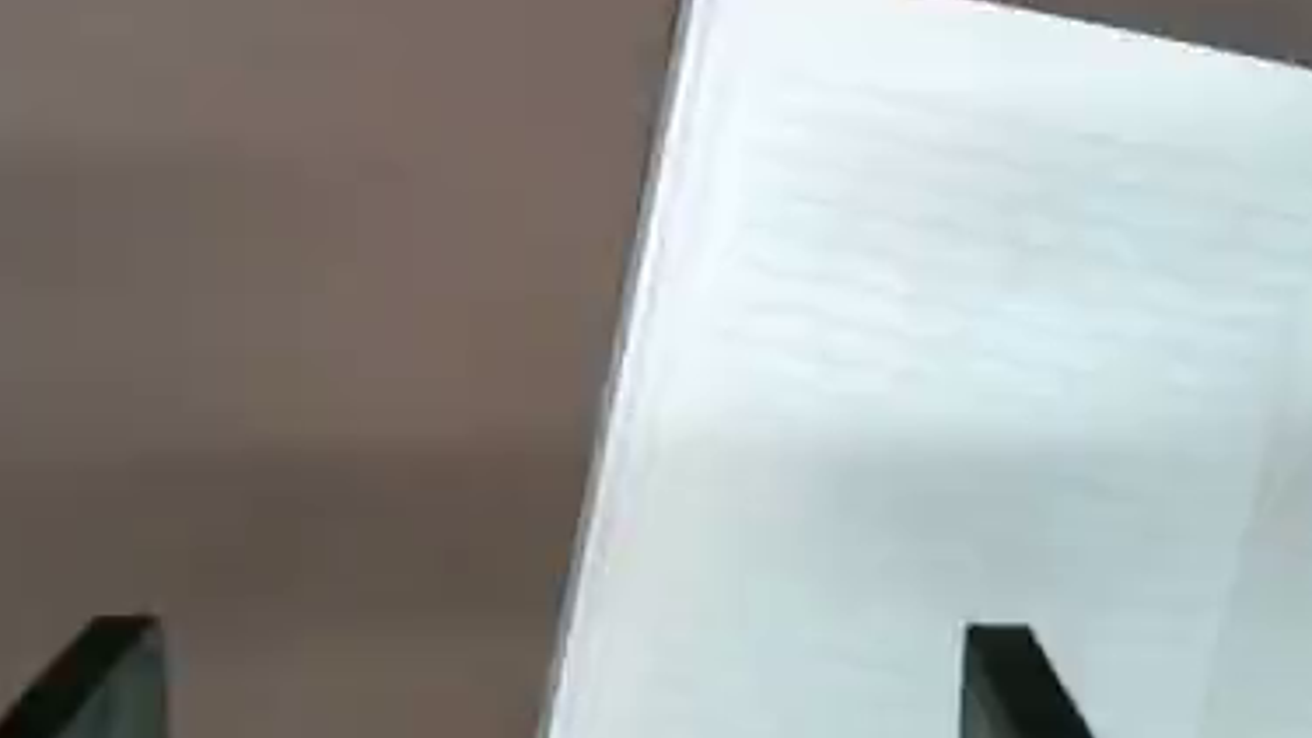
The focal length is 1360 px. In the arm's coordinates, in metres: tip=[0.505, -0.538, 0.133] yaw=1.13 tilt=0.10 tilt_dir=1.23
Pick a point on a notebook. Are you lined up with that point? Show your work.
Notebook: at (1310, 393)
Spot straight below the gripper: (554, 361)
Offset right in the image ≈ 0.166 m
Offset up in the image ≈ -0.009 m
Image right, in the arm's axes = (cos(yaw), sin(yaw)) = (cos(1.13), sin(1.13)) = (0.427, 0.904)
Image up, in the arm's axes = (-sin(yaw), cos(yaw)) = (-0.904, 0.427)
Move = offset right * image right + offset up * image up = 0.166 * (0.427, 0.904) + (-0.009) * (-0.904, 0.427) = (0.079, 0.146) m
Goal = tip + move = (0.505, -0.538) + (0.079, 0.146) = (0.584, -0.392) m
Distance to move = sqrt(0.079^2 + 0.146^2) = 0.166 m
Lined up (within 0.02 m)? 0.166 >= 0.02, so no
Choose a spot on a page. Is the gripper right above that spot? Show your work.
Page: at (974, 267)
Spot straight below the gripper: (554, 361)
Offset right in the image ≈ 0.090 m
Offset up in the image ≈ 0.020 m
Image right, in the arm's axes = (cos(yaw), sin(yaw)) = (cos(1.13), sin(1.13)) = (0.427, 0.904)
Image up, in the arm's axes = (-sin(yaw), cos(yaw)) = (-0.904, 0.427)
Move = offset right * image right + offset up * image up = 0.090 * (0.427, 0.904) + 0.020 * (-0.904, 0.427) = (0.020, 0.090) m
Goal = tip + move = (0.505, -0.538) + (0.020, 0.090) = (0.525, -0.448) m
Distance to move = sqrt(0.020^2 + 0.090^2) = 0.092 m
Lined up (within 0.02 m)? 0.092 >= 0.02, so no
